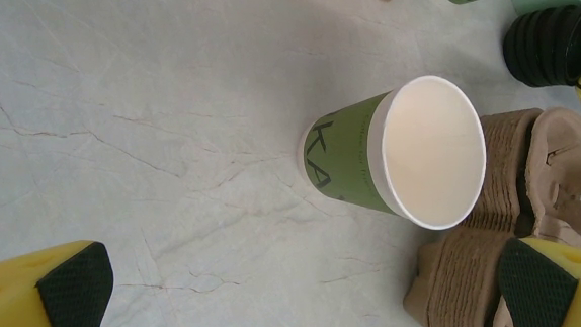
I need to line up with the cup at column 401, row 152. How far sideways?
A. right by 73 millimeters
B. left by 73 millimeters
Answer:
A
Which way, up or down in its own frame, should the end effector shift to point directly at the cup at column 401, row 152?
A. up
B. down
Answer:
B
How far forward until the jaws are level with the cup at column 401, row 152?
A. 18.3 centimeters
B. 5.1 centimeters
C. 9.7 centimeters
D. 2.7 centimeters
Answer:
A
